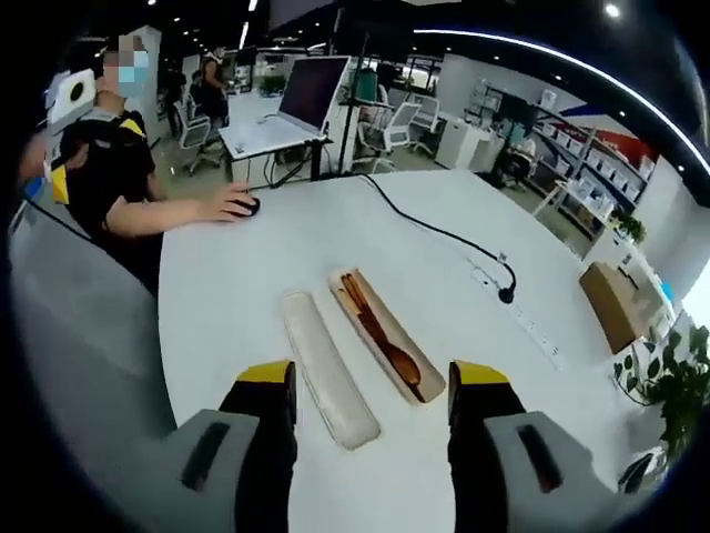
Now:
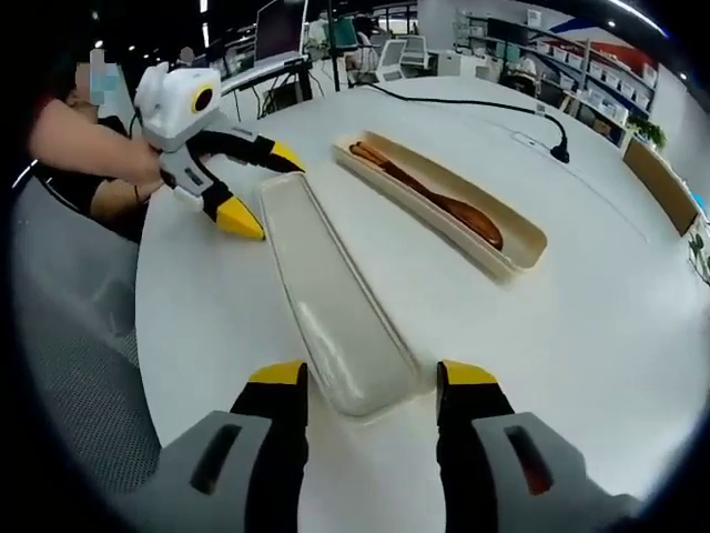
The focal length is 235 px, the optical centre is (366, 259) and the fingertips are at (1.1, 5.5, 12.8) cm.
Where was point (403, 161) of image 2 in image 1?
[376, 307]
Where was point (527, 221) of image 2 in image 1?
[437, 370]
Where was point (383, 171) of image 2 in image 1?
[360, 313]
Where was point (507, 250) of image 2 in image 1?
[423, 384]
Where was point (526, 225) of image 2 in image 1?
[436, 372]
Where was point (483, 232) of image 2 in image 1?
[408, 374]
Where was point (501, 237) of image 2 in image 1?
[420, 376]
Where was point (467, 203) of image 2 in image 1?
[406, 352]
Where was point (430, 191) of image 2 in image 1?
[386, 338]
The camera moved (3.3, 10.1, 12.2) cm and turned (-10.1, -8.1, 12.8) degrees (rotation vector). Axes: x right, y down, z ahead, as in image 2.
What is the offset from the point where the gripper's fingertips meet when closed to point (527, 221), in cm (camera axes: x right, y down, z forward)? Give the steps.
Same point in image 1: (437, 370)
Lens distortion: too large to triangulate
Depth ~ 14.8 cm
Right of the camera ~ 12.3 cm
Down from the camera ~ -2.9 cm
Offset = (right, down, depth) - fingertips = (12.3, -2.9, 14.8) - (1.1, 5.5, 12.8) = (11.2, -8.4, 2.0) cm
Would the fingertips close on that exact spot? no
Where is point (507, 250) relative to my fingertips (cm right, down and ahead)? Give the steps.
Same point in image 1: (423, 384)
Lens distortion: too large to triangulate
Depth ~ 15.6 cm
Right of the camera ~ 10.7 cm
Down from the camera ~ -0.7 cm
Offset = (right, down, depth) - fingertips = (10.7, -0.7, 15.6) - (1.1, 5.5, 12.8) = (9.6, -6.2, 2.8) cm
Would the fingertips close on that exact spot? no
